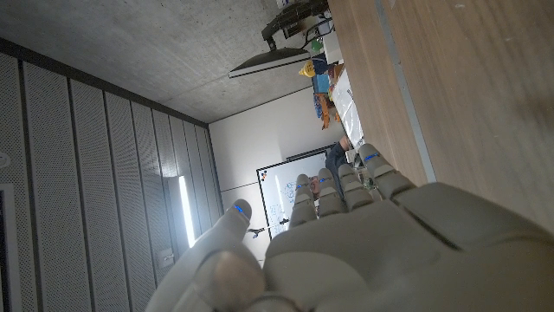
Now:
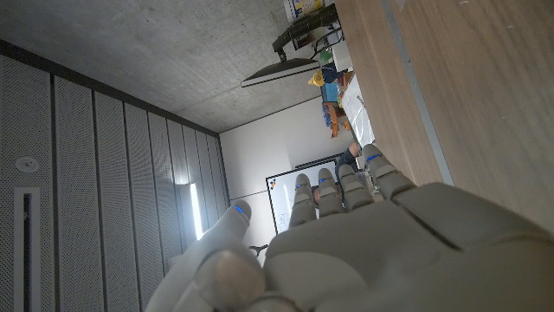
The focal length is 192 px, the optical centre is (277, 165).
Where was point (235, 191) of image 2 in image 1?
[226, 183]
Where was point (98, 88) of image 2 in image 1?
[74, 76]
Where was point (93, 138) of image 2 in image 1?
[71, 130]
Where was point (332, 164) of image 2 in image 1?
[323, 155]
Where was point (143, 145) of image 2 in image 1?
[127, 136]
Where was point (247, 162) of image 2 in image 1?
[237, 153]
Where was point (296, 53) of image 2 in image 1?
[286, 42]
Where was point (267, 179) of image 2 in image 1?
[259, 171]
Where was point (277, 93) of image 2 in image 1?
[267, 82]
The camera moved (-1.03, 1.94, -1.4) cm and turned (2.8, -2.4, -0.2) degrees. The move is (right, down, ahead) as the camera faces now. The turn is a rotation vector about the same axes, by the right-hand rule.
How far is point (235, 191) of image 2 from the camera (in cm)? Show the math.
Same point in image 1: (226, 183)
Lens distortion: small
Without the rotation = (226, 183) rotated by (-2.8, 2.4, 0.2) degrees = (234, 192)
Disparity in x = 234 − 235 = -1 px, too small to triangulate
Depth by eye ≈ 258.3 cm
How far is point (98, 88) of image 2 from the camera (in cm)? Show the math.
Same point in image 1: (74, 76)
Lens distortion: small, but non-square pixels can throw off triangulation
Depth by eye ≈ 136.9 cm
